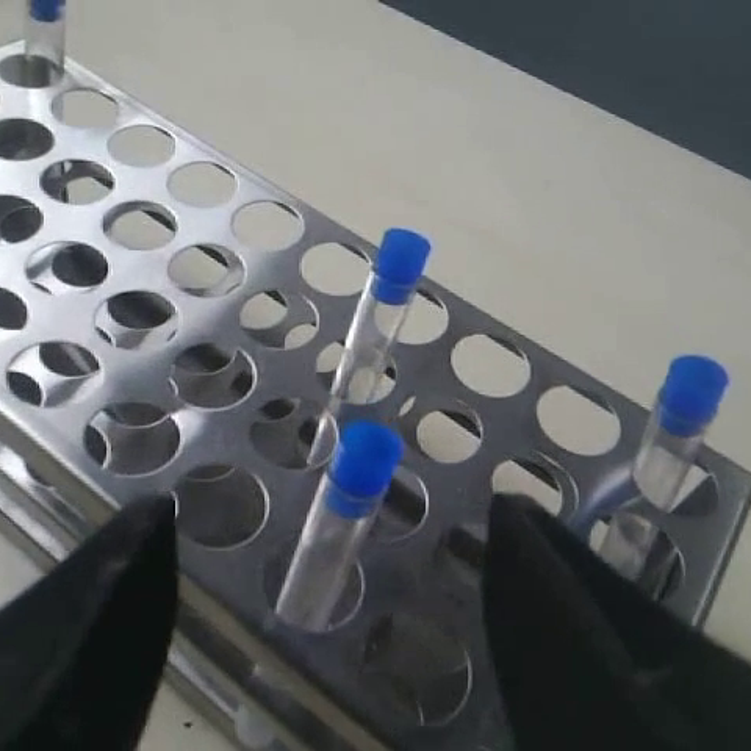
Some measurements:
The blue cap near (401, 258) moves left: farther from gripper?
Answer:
no
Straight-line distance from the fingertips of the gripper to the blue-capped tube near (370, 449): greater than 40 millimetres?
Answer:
no
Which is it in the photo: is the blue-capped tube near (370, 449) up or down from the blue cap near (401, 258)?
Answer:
down
